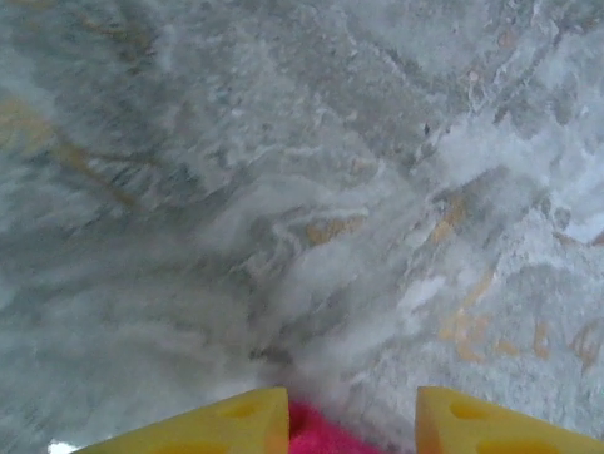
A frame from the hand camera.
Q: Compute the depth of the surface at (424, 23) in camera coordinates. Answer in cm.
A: The depth of the surface at (424, 23) is 9.1cm.
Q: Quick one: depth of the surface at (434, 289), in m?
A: Seen from the camera, the surface at (434, 289) lies at a depth of 0.110m.
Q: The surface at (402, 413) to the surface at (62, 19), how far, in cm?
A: The segment joining the surface at (402, 413) and the surface at (62, 19) has a length of 10.6cm.
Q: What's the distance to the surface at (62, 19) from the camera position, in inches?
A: The surface at (62, 19) appears at a camera distance of 3.0in.
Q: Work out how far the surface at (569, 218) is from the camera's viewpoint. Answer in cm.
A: The z-distance from the camera to the surface at (569, 218) is 11.6cm.
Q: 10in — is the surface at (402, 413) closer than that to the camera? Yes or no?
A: Yes.
